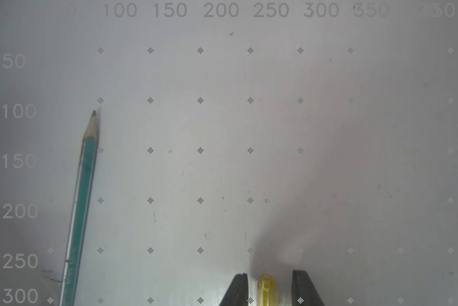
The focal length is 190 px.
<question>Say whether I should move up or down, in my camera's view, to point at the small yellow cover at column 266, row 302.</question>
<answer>Down</answer>
